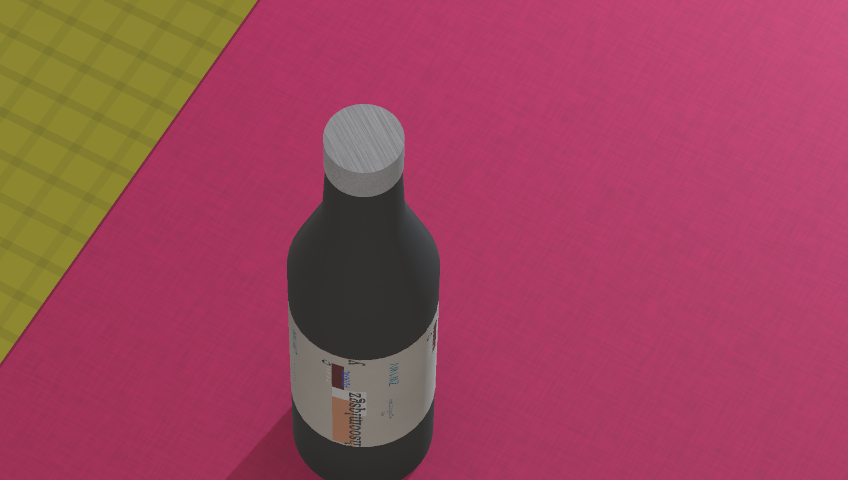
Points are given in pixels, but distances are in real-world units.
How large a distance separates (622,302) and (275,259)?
0.153m

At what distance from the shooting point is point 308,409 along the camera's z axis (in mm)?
1375

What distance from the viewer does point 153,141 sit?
237.6cm

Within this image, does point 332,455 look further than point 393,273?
Yes

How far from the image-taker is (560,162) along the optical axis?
4.923 ft

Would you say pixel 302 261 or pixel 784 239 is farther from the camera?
pixel 784 239

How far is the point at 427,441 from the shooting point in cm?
141.7

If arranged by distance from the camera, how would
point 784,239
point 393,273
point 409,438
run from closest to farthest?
point 393,273 < point 409,438 < point 784,239

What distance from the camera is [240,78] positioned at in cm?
152.0

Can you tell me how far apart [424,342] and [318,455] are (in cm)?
9.8

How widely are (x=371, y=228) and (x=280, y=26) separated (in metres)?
0.295

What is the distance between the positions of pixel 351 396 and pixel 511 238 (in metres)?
0.164

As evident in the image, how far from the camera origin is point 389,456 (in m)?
1.395

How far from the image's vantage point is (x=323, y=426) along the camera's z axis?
1.376 m

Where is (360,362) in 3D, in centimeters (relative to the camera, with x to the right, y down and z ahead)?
(-2.5, 4.8, 131.9)

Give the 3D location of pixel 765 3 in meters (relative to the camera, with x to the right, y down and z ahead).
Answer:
(0.157, -0.109, 1.546)

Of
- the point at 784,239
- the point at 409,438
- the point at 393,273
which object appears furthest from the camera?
the point at 784,239

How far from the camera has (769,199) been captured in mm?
1493

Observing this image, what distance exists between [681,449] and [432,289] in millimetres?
177

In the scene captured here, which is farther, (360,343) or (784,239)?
(784,239)

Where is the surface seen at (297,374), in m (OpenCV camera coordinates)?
(-0.051, 0.055, 1.361)

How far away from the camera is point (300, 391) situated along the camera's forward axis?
1.370 m

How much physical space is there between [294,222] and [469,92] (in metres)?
0.104
